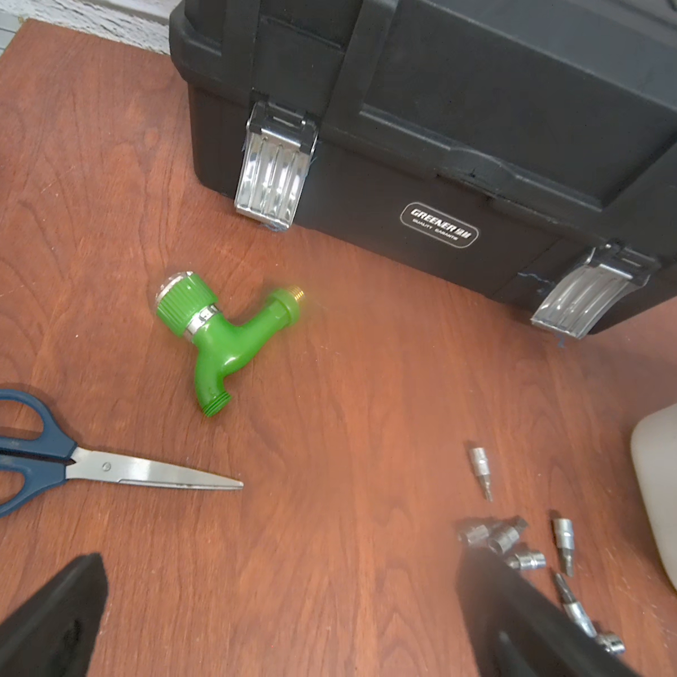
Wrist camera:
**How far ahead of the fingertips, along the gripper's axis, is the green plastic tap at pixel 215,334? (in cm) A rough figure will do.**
16 cm

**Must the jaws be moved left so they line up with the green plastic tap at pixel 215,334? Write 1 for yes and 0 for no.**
1

